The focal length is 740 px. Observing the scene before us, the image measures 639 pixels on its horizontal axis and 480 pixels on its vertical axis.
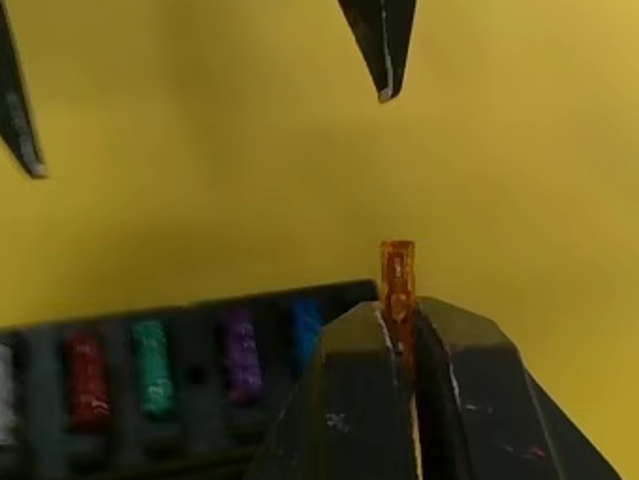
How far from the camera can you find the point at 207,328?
0.16 metres

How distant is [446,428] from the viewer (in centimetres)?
7.1

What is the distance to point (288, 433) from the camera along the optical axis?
0.07 meters

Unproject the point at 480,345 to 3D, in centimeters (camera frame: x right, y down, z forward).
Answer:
(1.7, 1.1, 7.8)

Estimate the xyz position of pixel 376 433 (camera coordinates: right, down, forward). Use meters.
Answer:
(0.005, 0.018, 0.066)

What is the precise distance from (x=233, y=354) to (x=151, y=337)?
17 mm

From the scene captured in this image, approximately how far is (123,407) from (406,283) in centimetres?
7.8

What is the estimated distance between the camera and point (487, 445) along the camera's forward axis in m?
0.07

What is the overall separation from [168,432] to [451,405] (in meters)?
0.09

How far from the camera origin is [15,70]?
0.13 meters

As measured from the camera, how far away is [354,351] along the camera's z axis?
7.7 cm

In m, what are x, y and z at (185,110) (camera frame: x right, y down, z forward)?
(-0.037, -0.036, 0.209)

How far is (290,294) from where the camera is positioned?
0.17 m

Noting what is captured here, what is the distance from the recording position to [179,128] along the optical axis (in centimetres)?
20.5

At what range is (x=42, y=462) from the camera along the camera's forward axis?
14.1cm
